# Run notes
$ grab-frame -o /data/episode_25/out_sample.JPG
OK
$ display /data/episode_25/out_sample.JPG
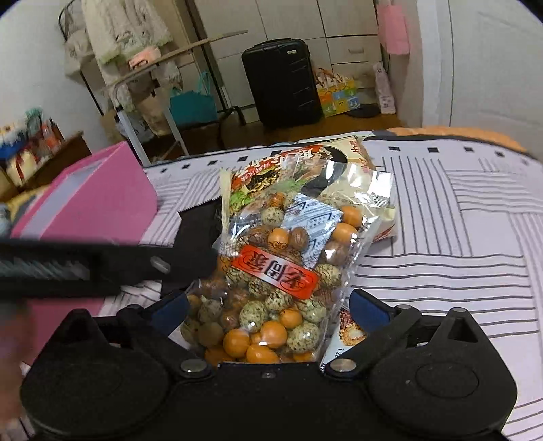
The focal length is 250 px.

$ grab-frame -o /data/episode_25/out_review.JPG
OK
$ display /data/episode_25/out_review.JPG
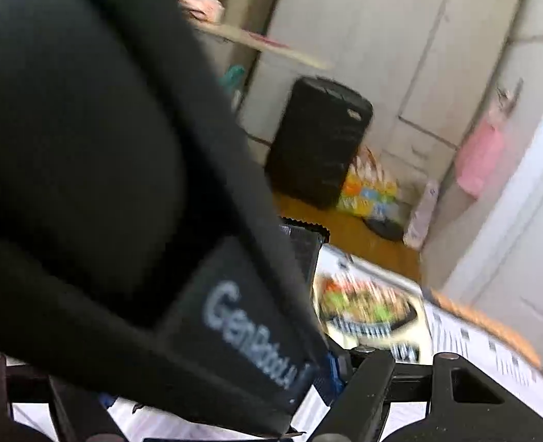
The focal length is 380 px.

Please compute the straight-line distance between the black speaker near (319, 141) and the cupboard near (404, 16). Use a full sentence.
The distance of the black speaker near (319, 141) from the cupboard near (404, 16) is about 72.6 cm.

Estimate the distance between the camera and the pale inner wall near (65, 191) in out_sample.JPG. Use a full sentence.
The z-distance from the camera to the pale inner wall near (65, 191) in out_sample.JPG is 34.1 cm.

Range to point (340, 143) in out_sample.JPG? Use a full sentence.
The distance from the camera to point (340, 143) in out_sample.JPG is 23.2 cm.

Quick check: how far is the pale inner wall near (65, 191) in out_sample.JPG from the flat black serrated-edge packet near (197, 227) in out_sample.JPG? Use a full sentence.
From the pale inner wall near (65, 191) in out_sample.JPG to the flat black serrated-edge packet near (197, 227) in out_sample.JPG it is 31.1 cm.

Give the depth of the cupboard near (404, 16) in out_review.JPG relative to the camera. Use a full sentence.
The picture puts the cupboard near (404, 16) in out_review.JPG at a depth of 150.2 cm.

